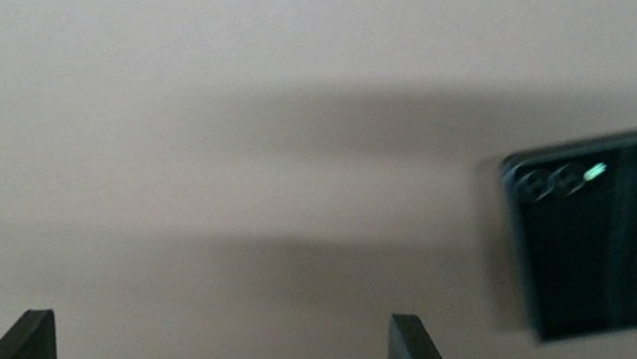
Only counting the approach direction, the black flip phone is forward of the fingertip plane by 6.2 cm.
